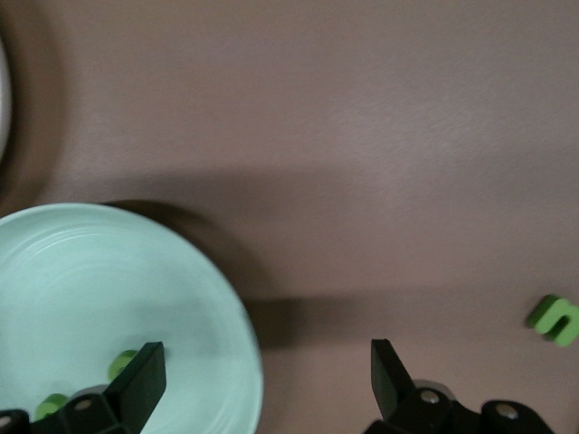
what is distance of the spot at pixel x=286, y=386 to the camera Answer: Roughly 223 millimetres.
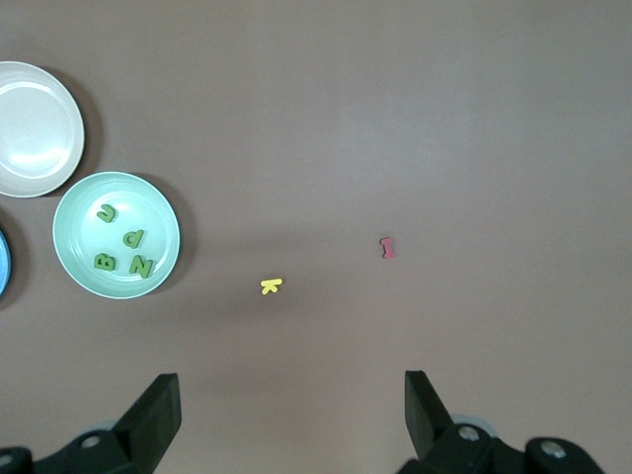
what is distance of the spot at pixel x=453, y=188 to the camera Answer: Roughly 592 millimetres.
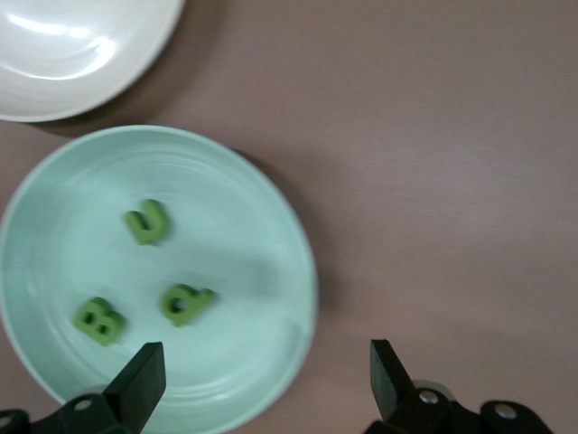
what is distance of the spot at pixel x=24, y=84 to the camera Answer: Roughly 211 millimetres.
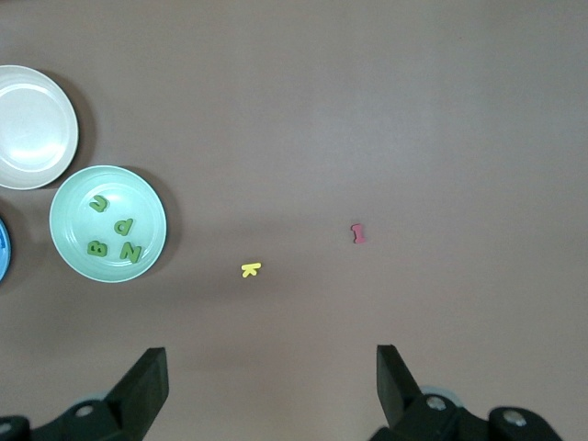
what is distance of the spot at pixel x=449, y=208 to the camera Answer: Roughly 602 millimetres.
